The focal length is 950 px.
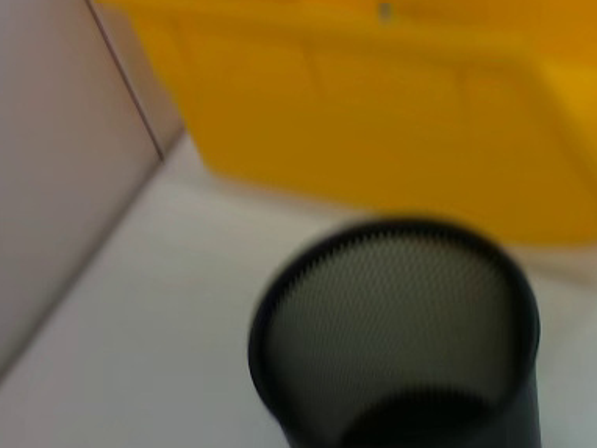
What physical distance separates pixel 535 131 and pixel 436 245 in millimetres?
71

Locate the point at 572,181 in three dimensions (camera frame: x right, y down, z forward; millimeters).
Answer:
(100, -15, 346)

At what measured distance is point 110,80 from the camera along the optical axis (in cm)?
44.7

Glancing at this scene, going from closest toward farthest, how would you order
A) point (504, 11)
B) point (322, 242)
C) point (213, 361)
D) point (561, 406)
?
point (322, 242) → point (561, 406) → point (213, 361) → point (504, 11)

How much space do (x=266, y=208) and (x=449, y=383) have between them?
143 millimetres

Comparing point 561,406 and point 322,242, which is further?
point 561,406

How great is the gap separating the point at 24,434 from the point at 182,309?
0.274 feet

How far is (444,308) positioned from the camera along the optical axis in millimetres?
310

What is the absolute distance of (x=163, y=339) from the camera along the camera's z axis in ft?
1.37

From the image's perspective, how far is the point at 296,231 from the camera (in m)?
0.44

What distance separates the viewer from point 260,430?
37.5 centimetres

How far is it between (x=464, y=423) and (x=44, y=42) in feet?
0.76

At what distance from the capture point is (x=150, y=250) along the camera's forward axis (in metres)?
0.45

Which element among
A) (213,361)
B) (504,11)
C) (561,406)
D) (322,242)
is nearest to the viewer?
(322,242)

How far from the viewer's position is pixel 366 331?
32.2 centimetres

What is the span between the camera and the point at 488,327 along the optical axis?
297mm

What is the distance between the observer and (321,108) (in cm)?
38.3

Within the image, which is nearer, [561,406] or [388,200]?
[561,406]

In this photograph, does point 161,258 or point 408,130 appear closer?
point 408,130

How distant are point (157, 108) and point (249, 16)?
0.463ft

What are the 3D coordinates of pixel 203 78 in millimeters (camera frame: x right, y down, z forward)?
(-39, -60, 404)

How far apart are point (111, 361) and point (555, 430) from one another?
190mm

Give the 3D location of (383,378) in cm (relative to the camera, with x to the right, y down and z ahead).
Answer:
(3.1, 5.7, 34.3)
